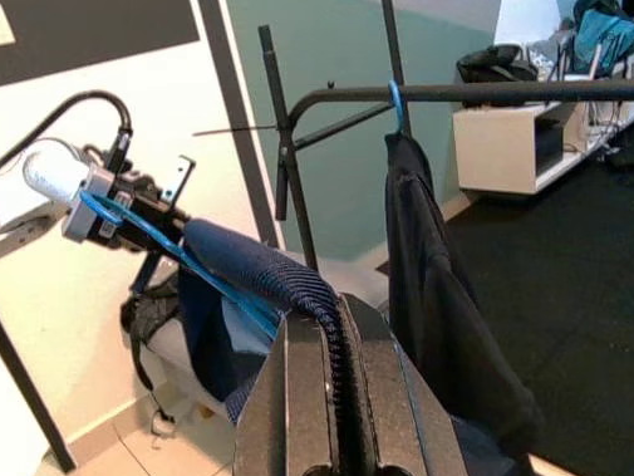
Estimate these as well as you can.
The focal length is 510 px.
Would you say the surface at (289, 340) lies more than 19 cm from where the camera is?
no

